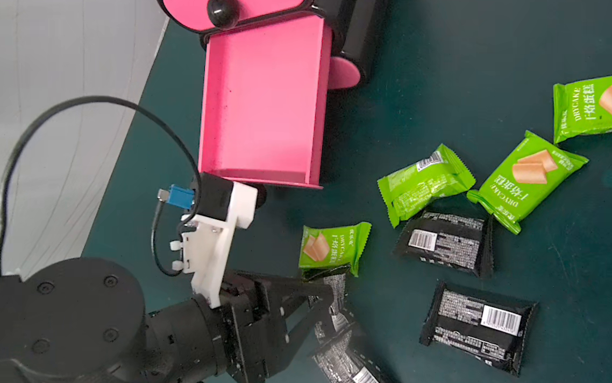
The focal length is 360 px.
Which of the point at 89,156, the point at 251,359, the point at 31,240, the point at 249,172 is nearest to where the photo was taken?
the point at 251,359

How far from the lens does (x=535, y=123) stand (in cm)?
33.8

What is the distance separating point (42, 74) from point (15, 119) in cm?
9.0

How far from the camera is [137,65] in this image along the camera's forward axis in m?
0.839

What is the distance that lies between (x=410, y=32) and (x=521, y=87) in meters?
0.157

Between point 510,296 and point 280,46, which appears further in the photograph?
point 280,46

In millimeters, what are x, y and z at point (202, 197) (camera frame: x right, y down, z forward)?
(-79, 5, 283)

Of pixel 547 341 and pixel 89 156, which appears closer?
pixel 547 341

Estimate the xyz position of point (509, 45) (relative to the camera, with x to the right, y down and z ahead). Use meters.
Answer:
(0.209, -0.138, 0.384)

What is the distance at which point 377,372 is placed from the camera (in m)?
0.307

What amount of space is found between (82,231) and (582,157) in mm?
846

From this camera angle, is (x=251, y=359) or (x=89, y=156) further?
(x=89, y=156)

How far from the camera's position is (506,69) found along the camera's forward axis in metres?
0.375

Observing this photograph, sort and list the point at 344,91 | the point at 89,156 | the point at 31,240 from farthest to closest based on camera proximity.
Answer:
the point at 89,156 > the point at 31,240 > the point at 344,91

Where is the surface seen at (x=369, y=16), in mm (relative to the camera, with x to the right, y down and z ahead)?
(75, -187, 443)

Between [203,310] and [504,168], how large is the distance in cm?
27.8

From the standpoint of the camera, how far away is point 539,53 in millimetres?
363

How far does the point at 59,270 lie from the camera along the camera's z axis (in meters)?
0.203

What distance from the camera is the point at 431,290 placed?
12.84 inches

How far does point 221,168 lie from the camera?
0.452m

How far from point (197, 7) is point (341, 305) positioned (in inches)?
13.48

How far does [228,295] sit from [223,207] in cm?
6.1

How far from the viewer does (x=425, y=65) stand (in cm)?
42.9
